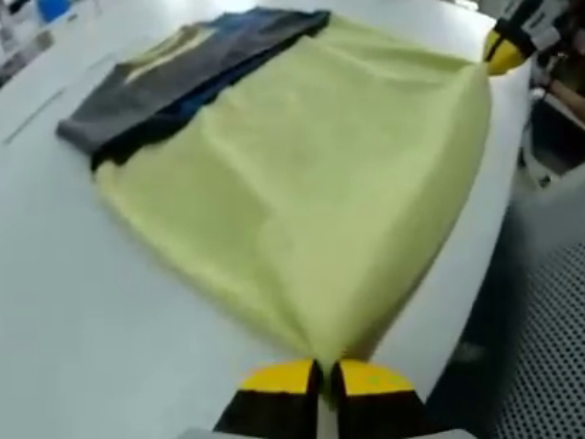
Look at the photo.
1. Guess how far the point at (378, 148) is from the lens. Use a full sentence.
The distance between the lens and the point at (378, 148) is 0.191 m.
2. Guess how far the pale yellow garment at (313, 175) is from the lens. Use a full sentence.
The distance between the lens and the pale yellow garment at (313, 175) is 0.182 m.
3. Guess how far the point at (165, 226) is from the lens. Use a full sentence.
The distance between the lens and the point at (165, 226) is 0.169 m.
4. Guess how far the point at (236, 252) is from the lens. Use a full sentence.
The distance between the lens and the point at (236, 252) is 0.156 m.
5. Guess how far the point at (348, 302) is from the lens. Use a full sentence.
The distance between the lens and the point at (348, 302) is 0.127 m.
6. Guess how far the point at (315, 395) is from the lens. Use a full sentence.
The distance between the lens and the point at (315, 395) is 0.094 m.
